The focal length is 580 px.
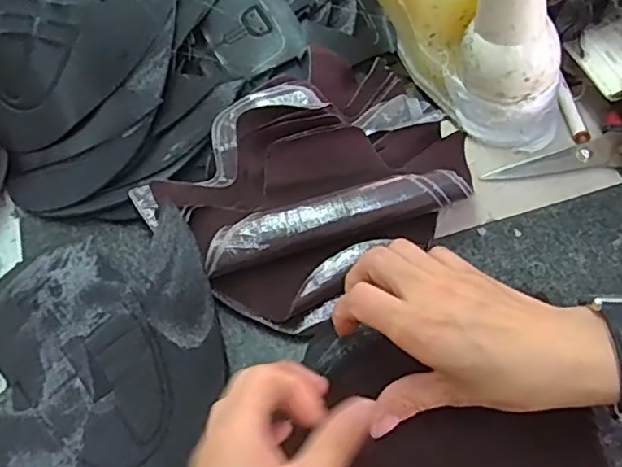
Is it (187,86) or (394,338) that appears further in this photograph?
(187,86)

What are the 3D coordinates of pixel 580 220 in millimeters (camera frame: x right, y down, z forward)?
(187, -11, 393)

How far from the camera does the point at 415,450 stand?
32.5 centimetres

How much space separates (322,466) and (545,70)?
282 mm

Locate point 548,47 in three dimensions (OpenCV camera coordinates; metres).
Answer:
(0.161, -0.127, 0.371)

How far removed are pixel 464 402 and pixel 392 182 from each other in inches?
5.35

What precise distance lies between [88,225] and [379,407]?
0.241 metres

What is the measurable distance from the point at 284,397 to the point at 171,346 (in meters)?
0.103

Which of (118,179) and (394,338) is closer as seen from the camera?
(394,338)

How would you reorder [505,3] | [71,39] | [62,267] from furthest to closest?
1. [71,39]
2. [62,267]
3. [505,3]

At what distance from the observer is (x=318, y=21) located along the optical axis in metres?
0.450

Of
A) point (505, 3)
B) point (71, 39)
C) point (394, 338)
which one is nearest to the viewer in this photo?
point (394, 338)

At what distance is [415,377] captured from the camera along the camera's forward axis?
32.6 cm

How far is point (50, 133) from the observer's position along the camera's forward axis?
1.476ft

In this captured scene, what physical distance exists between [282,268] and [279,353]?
0.052m

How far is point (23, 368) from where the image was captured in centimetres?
37.9

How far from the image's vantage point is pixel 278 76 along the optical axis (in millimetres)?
423

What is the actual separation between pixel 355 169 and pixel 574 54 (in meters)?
0.190

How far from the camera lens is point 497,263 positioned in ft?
1.266

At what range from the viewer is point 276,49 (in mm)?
424

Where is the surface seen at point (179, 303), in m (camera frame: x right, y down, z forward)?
(-0.081, 0.041, 0.375)

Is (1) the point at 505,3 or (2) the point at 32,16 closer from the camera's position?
(1) the point at 505,3

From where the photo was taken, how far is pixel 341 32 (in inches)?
17.85
